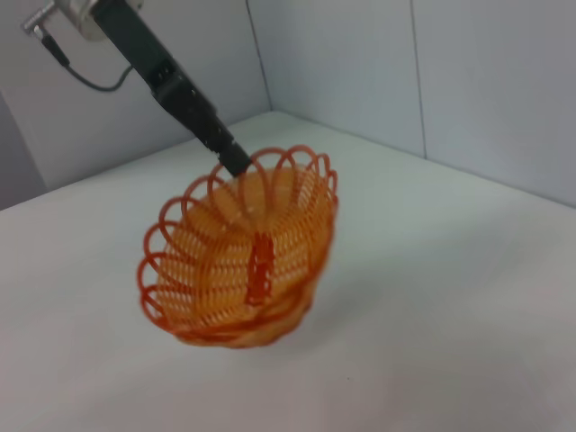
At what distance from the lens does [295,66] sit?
899mm

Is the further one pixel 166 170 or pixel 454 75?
pixel 166 170

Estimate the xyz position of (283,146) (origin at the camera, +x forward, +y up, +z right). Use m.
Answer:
(0.852, 0.111, -0.017)

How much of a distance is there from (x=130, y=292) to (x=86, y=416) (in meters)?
0.16

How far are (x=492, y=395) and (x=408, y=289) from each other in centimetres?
13.0

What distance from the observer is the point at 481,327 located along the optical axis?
414 millimetres

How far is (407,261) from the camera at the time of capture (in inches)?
20.04

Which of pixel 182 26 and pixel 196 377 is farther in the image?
pixel 182 26

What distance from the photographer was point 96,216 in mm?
760

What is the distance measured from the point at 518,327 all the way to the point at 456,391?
0.08 metres

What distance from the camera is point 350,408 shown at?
1.224 ft

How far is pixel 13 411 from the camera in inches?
17.39

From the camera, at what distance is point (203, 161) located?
0.87 m

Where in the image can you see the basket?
(238, 256)

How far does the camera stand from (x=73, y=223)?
75.4cm

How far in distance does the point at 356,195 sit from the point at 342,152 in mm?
146

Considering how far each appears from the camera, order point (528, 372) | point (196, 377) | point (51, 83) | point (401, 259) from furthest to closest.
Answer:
point (51, 83), point (401, 259), point (196, 377), point (528, 372)

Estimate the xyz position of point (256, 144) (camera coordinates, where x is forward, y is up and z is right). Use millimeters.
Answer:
(888, 119, -62)
